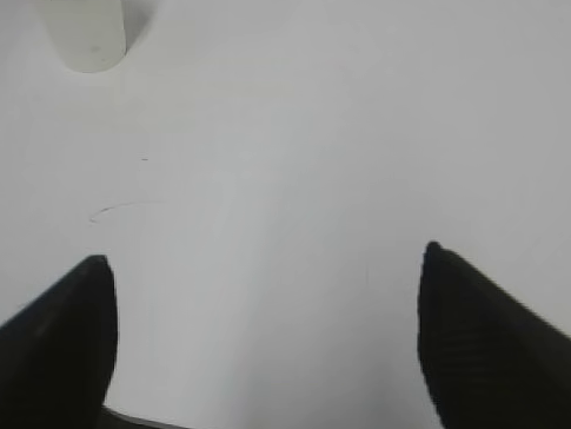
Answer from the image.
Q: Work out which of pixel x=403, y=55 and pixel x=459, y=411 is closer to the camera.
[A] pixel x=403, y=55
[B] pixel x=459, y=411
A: B
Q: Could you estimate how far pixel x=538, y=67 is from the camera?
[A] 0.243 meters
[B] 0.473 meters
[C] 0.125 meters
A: B
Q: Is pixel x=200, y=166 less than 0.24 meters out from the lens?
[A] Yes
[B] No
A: B
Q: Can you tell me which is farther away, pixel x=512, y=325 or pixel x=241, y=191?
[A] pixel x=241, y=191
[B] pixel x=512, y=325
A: A
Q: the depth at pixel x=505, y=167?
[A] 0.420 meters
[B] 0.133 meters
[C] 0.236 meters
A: A
